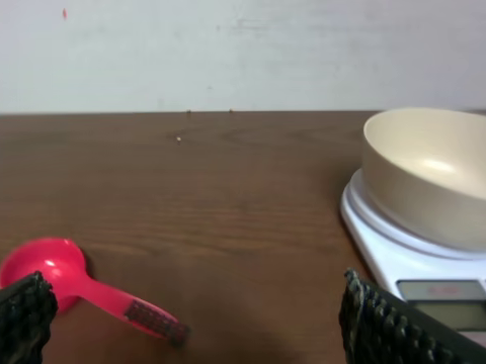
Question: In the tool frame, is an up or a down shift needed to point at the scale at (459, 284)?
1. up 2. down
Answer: 2

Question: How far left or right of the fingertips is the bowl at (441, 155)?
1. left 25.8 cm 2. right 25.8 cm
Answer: 2

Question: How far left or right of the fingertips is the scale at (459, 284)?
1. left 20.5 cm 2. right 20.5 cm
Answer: 2

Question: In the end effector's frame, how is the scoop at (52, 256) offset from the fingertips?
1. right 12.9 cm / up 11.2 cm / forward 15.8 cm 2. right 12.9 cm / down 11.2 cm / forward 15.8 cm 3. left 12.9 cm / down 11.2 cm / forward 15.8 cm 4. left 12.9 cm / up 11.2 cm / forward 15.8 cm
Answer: 3

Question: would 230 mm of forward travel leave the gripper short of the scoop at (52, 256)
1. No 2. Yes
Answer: 1

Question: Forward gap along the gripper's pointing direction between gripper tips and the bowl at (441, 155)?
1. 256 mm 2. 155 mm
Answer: 1

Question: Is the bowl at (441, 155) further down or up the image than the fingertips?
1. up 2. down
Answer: 1

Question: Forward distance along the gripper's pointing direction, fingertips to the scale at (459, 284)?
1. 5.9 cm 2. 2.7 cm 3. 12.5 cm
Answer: 3

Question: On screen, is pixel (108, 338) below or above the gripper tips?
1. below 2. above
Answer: 1

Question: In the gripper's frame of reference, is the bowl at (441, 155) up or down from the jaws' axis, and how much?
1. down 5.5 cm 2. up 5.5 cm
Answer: 1

